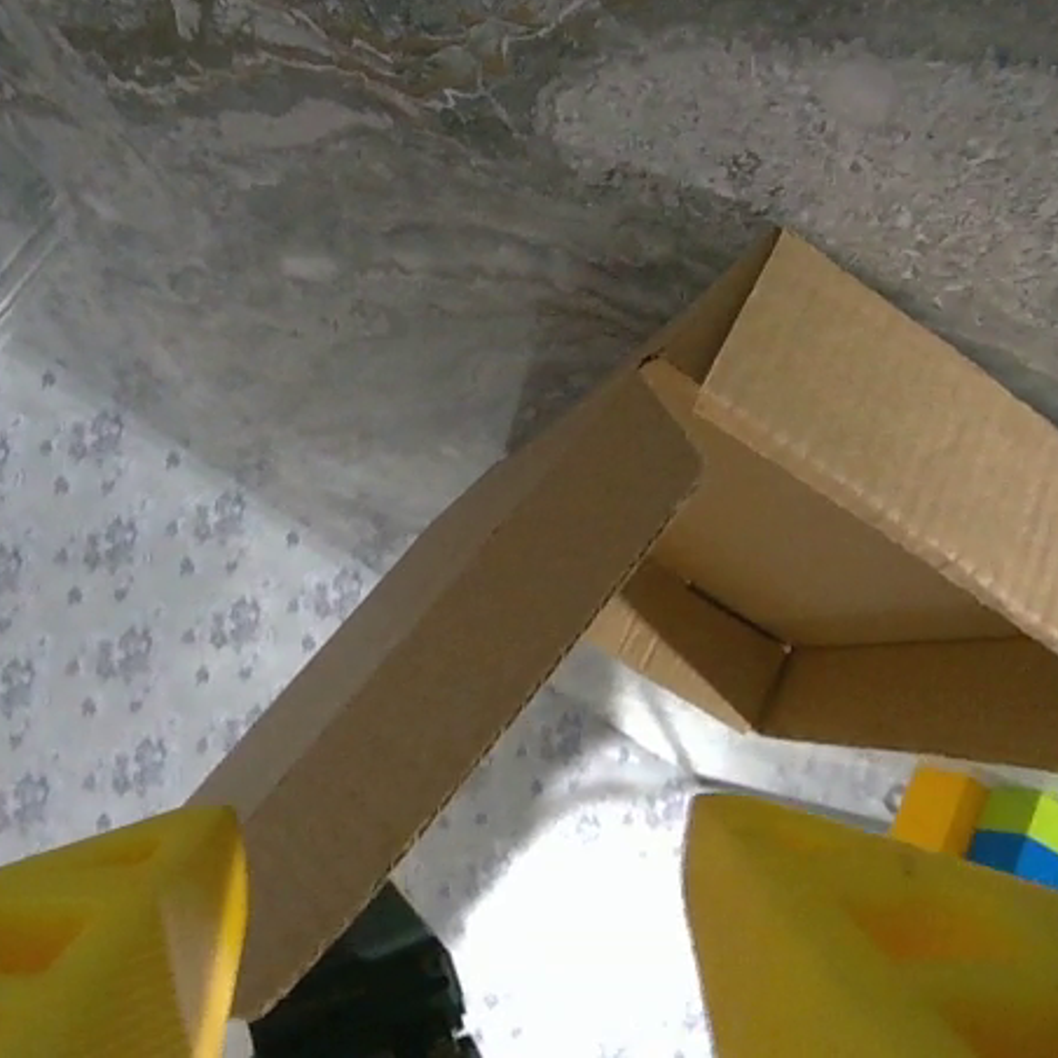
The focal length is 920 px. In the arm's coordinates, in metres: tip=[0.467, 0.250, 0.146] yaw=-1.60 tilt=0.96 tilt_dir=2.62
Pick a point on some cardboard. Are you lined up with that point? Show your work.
Cardboard: at (804, 518)
Spot straight below the gripper: (954, 32)
Error right in the picture ≈ 0.038 m (as if seen from straight overhead; perspective puts the point's pixel left of the landing spot)
Error up in the picture ≈ -0.156 m
Picture right, in the arm's axes = (cos(yaw), sin(yaw)) = (cos(-1.60), sin(-1.60)) = (-0.029, -1.000)
Picture up, in the arm's axes = (-sin(yaw), cos(yaw)) = (1.000, -0.029)
Move = error right × picture right + error up × picture up = 0.038 × (-0.029, -1.000) + (-0.156) × (1.000, -0.029) = (-0.157, -0.033) m
New position = tip + move = (0.467, 0.250) + (-0.157, -0.033) = (0.310, 0.217) m
Distance to move = √((-0.157)² + (-0.033)²) = 0.160 m
Lined up (within 0.02 m)? 0.160 ≥ 0.02, so no
